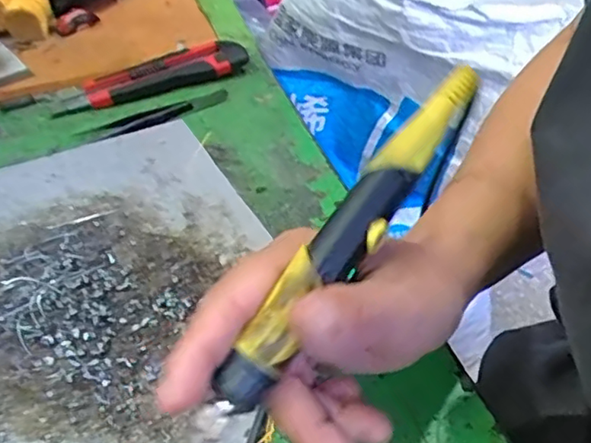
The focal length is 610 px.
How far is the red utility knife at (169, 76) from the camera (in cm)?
51.6
